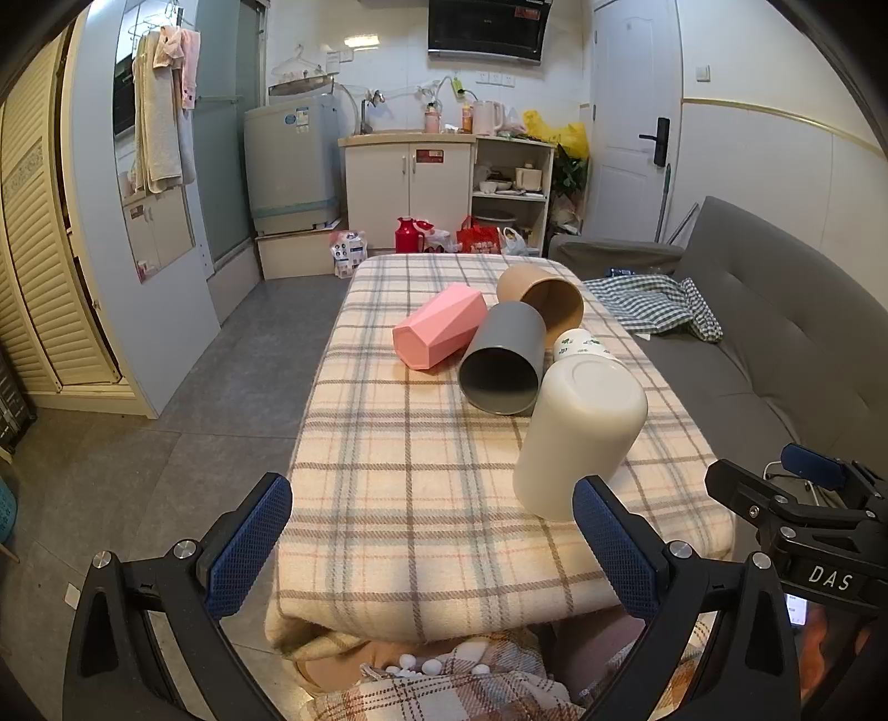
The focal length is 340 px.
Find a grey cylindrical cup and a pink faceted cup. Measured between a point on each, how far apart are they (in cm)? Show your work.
Grey cylindrical cup: pixel (503, 366), depth ≈ 33.4 cm
Pink faceted cup: pixel (439, 328), depth ≈ 32.3 cm
Difference across the image ≈ 7.3 cm
Depth difference = 33.4 − 32.3 = 1.1 cm
Distance = √(difference across the image² + depth difference²) = √(7.3² + 1.1²) = 7.4 cm
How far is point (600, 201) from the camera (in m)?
1.686
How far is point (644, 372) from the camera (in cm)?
35.3
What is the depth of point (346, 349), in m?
0.372
